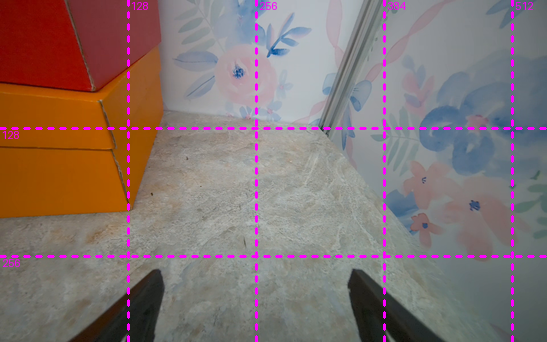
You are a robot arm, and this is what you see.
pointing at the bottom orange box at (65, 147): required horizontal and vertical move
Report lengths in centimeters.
left: 16.0 cm, then up: 3.4 cm
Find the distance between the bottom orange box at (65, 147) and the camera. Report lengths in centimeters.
about 15.6 cm
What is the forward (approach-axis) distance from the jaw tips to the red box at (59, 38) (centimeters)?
about 8.3 cm
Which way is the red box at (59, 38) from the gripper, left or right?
left
